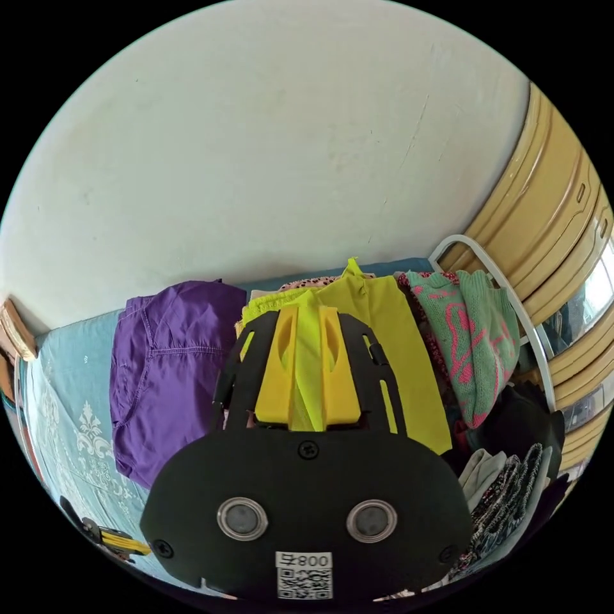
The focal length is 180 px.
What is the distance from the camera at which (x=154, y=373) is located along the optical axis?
0.237 metres

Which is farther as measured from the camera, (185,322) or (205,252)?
(205,252)

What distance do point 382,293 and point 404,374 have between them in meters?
0.142

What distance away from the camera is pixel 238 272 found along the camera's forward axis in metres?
0.454

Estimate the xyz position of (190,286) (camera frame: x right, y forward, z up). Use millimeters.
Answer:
(-217, 288, 45)

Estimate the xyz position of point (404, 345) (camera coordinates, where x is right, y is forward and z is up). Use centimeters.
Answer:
(16.3, 27.6, -5.7)

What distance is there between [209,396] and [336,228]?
426mm

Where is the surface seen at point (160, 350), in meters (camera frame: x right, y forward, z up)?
(-0.268, 0.255, -0.071)

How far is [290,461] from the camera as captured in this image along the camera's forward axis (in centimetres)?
4.1

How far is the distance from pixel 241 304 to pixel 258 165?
25.4 centimetres

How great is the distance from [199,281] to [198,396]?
8.10 inches

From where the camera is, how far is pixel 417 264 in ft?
1.844

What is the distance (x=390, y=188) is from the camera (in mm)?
319

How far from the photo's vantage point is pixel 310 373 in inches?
8.40

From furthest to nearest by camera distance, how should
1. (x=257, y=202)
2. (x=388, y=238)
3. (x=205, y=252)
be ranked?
(x=388, y=238) > (x=205, y=252) > (x=257, y=202)

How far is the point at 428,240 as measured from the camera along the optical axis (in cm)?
49.8

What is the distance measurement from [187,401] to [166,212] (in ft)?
1.140

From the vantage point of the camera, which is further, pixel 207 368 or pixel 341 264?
pixel 341 264

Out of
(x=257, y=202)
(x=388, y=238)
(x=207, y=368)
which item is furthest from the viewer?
(x=388, y=238)

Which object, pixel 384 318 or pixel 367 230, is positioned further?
pixel 367 230

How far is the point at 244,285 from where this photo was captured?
0.489 m

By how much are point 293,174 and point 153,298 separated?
0.351m

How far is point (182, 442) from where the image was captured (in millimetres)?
181
